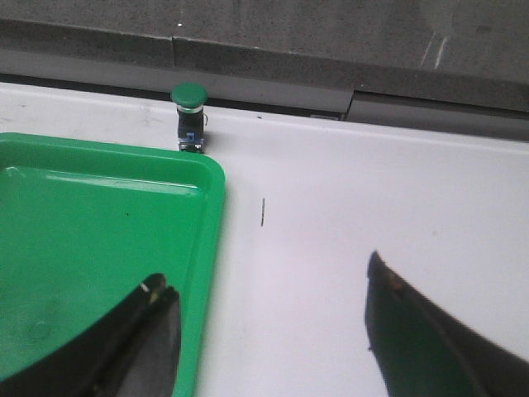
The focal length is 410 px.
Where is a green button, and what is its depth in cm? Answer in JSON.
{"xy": [190, 95], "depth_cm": 43.7}
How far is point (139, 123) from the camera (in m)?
0.509
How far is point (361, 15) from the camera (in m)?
0.558
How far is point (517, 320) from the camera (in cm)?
38.9
